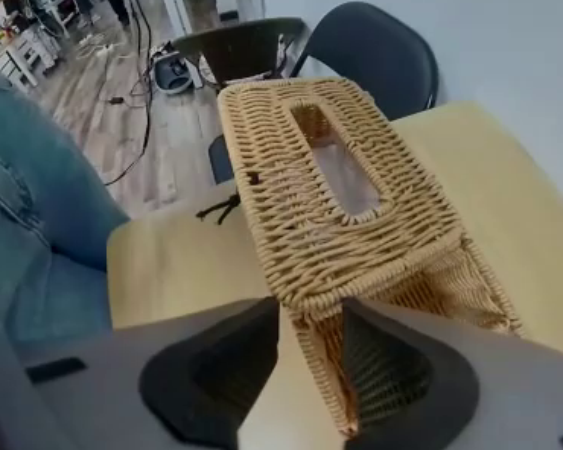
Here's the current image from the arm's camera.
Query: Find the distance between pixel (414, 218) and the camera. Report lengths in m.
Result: around 0.137 m
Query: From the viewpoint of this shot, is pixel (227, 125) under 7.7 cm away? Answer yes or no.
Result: no
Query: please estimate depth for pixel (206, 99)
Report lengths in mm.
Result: around 1395 mm
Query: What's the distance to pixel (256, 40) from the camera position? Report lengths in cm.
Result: around 64.9 cm
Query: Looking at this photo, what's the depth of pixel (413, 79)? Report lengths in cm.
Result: around 31.8 cm
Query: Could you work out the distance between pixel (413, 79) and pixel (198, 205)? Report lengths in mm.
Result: around 410 mm
